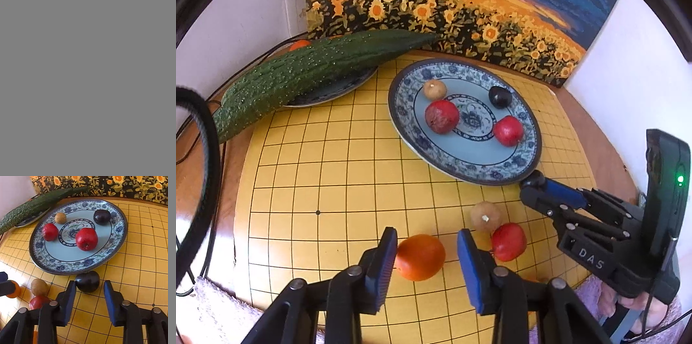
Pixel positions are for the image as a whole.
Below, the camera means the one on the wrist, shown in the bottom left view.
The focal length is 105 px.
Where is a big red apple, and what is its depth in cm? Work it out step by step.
Pixel: (87, 239)
Edges: (84, 227), (89, 250)
Span in pixels = √((89 - 84)² + (250 - 227)²) = 24 px
True span ≈ 3.2 cm
Depth = focal length × true span / span in pixels = 105 × 3.2 / 24 = 14.0 cm
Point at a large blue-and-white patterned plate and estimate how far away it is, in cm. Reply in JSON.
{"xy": [120, 228], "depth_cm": 15.6}
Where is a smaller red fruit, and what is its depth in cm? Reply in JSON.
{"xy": [50, 232], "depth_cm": 16.0}
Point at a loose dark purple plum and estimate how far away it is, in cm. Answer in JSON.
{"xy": [87, 281], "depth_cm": 11.3}
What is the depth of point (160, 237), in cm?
15.1
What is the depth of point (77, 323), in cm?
10.9
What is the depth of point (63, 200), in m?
0.275
